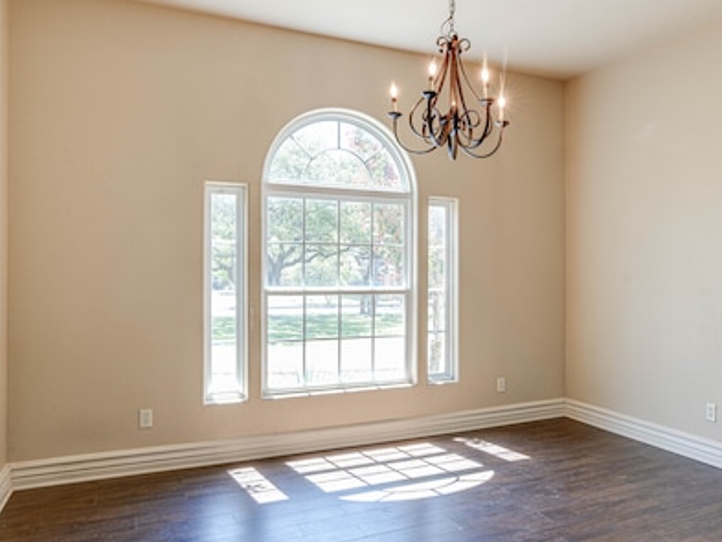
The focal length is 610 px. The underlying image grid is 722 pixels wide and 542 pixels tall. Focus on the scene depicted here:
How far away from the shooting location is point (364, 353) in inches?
187

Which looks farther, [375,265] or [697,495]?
[375,265]

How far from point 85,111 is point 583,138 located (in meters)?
3.82

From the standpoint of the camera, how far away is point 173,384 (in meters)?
4.21

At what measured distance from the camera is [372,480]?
12.5ft

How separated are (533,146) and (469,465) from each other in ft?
9.32

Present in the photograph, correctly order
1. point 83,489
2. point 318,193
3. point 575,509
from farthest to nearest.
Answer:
point 318,193 → point 83,489 → point 575,509

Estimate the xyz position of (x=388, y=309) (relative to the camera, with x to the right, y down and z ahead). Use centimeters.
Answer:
(23, 31, 482)

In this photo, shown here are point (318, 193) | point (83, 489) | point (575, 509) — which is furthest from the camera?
point (318, 193)

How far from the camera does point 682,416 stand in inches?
161

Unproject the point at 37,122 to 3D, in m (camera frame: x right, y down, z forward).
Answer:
(-1.92, -0.90, 3.96)

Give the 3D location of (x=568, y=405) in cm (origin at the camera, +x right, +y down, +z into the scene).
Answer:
(189, 122, 528)

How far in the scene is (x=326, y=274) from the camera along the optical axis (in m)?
4.63

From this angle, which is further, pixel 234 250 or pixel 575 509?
pixel 234 250

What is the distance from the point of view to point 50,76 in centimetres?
399

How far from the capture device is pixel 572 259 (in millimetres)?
5292

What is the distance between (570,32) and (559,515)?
10.8 feet

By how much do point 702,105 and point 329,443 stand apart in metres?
3.61

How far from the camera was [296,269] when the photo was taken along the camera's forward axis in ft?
14.9

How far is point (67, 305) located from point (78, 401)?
1.96 feet

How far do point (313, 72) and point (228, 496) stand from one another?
2954 millimetres

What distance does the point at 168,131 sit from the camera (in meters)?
4.21
